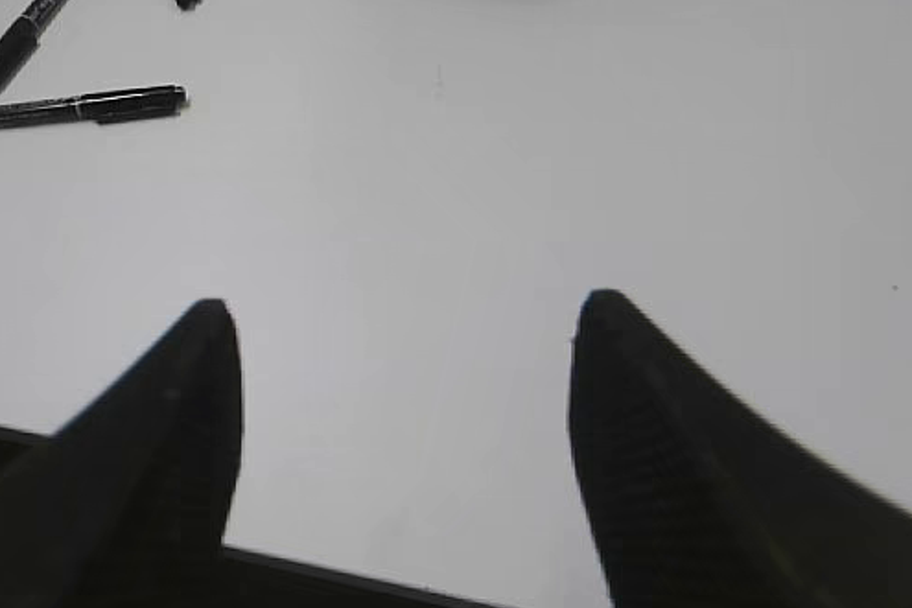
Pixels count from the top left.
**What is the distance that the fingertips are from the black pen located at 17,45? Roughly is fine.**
roughly 40 cm

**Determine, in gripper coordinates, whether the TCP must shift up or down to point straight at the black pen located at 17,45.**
down

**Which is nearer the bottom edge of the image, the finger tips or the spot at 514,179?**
the finger tips

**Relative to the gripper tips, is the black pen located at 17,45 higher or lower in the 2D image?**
higher

